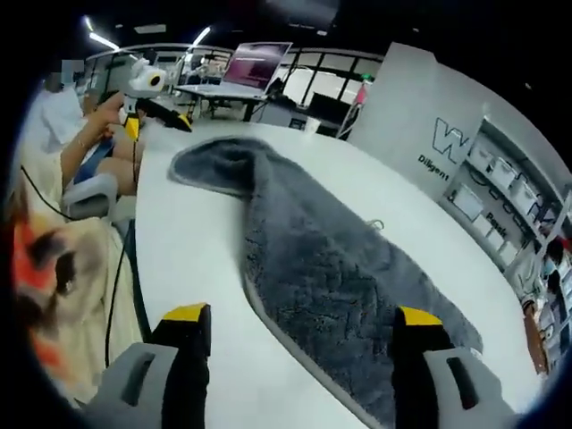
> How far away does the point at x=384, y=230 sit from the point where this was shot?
about 35.3 centimeters
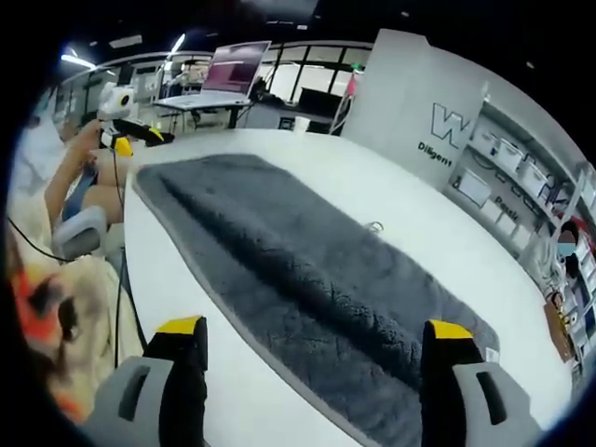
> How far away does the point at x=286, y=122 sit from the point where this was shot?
about 211.4 centimeters
